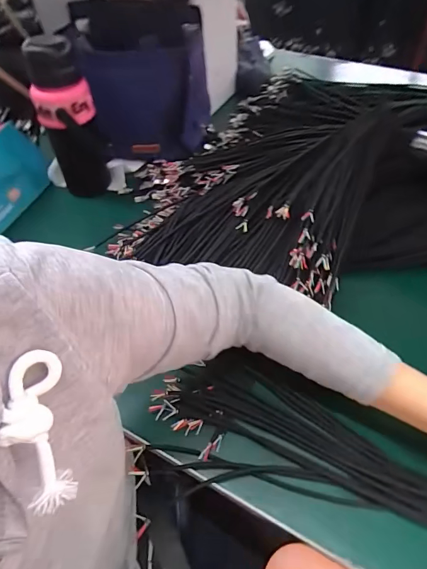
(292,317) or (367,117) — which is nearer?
(292,317)

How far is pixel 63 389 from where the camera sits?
208mm

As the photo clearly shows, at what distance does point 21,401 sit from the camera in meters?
0.19

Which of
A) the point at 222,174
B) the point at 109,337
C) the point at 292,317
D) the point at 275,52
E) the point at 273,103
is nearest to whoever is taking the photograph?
the point at 109,337

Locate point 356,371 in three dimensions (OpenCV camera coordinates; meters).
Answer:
(0.128, 0.078, 0.333)

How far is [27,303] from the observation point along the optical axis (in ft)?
0.62

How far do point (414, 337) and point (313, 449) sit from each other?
0.991ft

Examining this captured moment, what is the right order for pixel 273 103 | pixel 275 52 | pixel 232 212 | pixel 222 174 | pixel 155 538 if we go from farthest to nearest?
pixel 275 52
pixel 273 103
pixel 222 174
pixel 232 212
pixel 155 538

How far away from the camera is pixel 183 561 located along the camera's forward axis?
0.37 metres

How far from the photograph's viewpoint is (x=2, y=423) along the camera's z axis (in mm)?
180

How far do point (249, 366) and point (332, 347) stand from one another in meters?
0.11

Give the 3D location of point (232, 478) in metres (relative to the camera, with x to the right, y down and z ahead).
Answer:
(0.018, 0.184, 0.355)

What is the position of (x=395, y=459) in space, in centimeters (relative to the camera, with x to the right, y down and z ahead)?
(17.4, 16.6, 35.6)

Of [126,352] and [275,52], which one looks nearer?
[126,352]

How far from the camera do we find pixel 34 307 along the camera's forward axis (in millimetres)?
191

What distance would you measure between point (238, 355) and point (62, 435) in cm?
23.4

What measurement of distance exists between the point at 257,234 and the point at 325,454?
266 millimetres

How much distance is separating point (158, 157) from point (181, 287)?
0.47 metres

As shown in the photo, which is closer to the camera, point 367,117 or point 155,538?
point 155,538

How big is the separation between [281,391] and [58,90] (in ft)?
1.63

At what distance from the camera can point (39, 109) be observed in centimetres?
53.3

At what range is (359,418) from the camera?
0.39 meters

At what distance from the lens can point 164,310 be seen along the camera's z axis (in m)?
0.28
